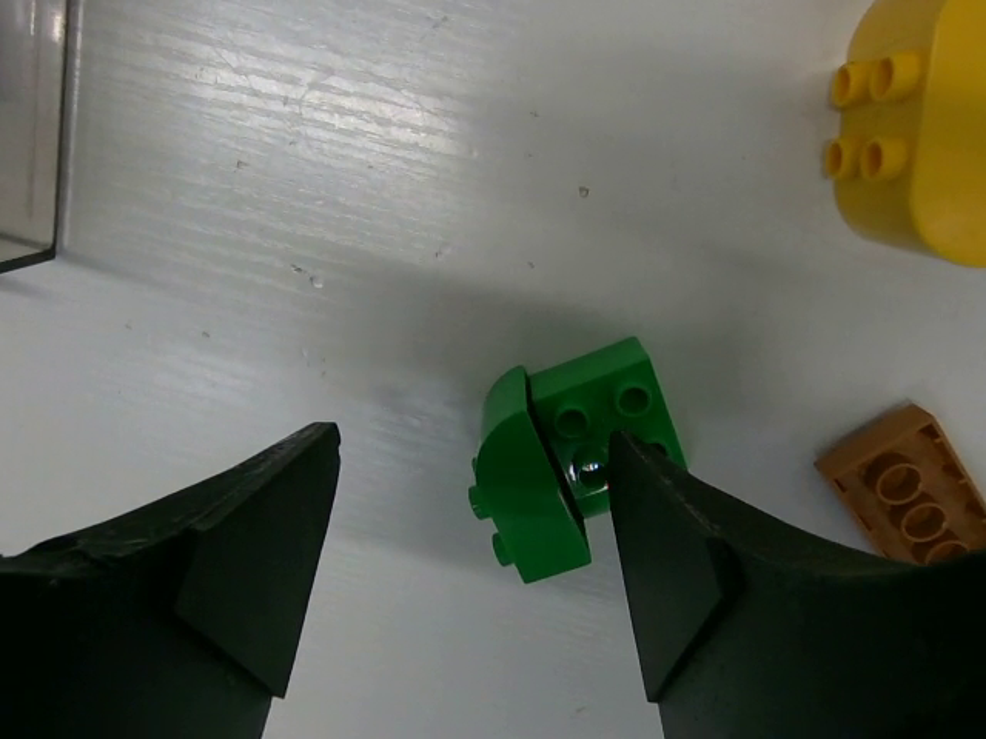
<question>Relative to where the hand is now, is the orange lego @ <898, 476> left or right?</question>
<answer>Right</answer>
<question>The green lego @ <549, 422> within 1 centimeter of the fingers' ends?</question>
<answer>No</answer>
<question>What's the distance from my viewpoint to the orange lego @ <898, 476>?</question>
<answer>About 17 centimeters</answer>
